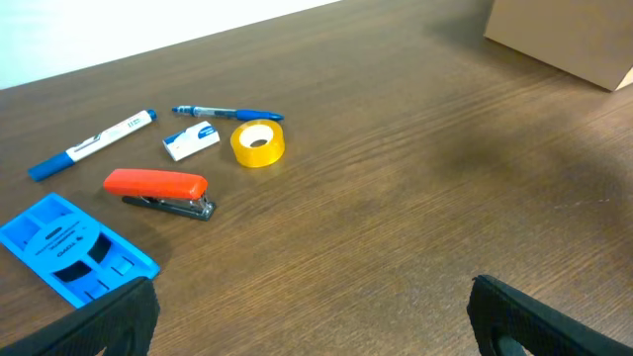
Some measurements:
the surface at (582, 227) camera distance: 25.5 centimeters
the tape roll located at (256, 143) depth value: 32.9 centimeters
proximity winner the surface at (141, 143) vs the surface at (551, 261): the surface at (551, 261)
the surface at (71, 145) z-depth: 37.0 centimeters
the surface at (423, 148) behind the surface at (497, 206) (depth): 5.5 centimeters
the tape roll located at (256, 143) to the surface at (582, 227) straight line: 29.4 centimeters
